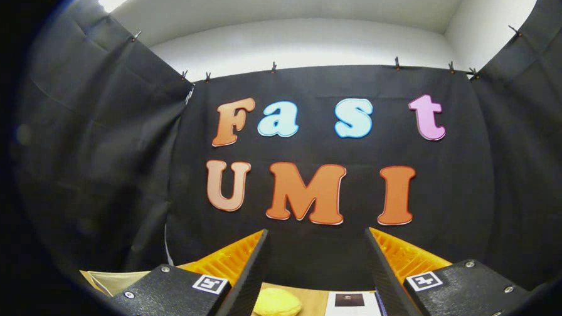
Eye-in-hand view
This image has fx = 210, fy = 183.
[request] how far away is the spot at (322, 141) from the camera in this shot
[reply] ~1.008 metres
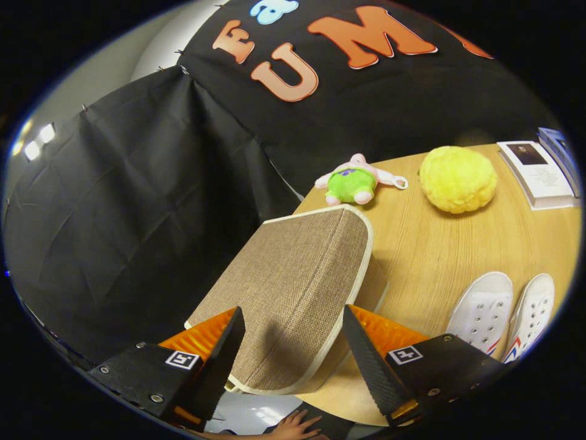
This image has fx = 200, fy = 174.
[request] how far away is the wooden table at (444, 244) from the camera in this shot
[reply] ~0.286 metres
